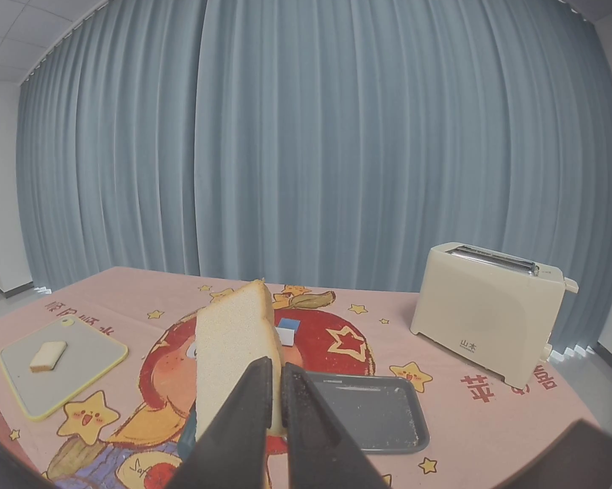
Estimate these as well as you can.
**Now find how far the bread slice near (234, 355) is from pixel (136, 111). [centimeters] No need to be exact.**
Close to 156 centimetres.

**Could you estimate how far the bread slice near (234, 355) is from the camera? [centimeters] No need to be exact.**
Approximately 9 centimetres.

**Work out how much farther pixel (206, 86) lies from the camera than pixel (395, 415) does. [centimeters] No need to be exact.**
The gap is 69 centimetres.

